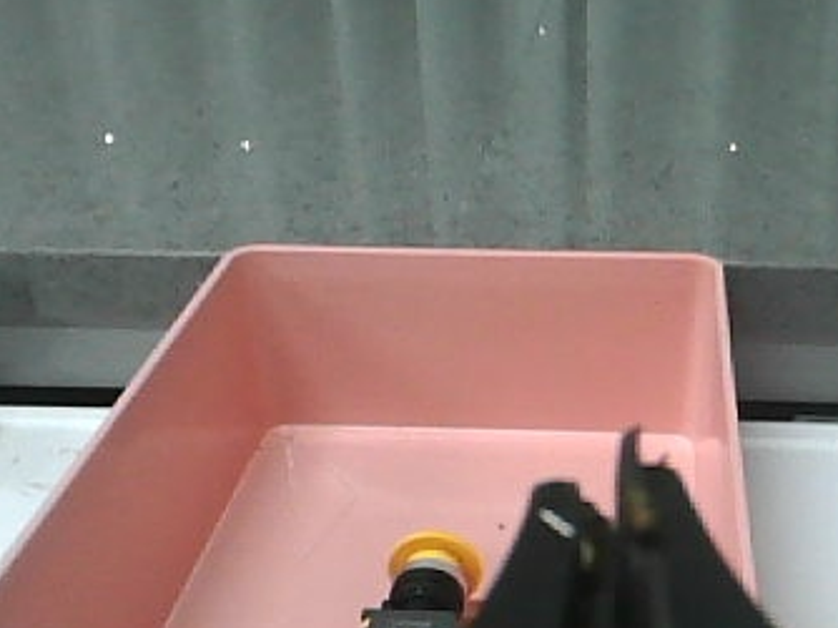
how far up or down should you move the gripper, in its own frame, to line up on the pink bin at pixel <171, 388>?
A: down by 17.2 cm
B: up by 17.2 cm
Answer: A
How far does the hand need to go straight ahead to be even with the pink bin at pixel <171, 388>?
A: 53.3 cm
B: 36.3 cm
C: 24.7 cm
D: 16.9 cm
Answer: B
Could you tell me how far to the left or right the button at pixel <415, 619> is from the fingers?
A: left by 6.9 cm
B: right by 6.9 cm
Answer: A
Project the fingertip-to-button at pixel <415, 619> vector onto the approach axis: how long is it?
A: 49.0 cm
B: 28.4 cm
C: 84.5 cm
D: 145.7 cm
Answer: B
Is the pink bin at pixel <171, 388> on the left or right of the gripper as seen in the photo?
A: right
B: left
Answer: B
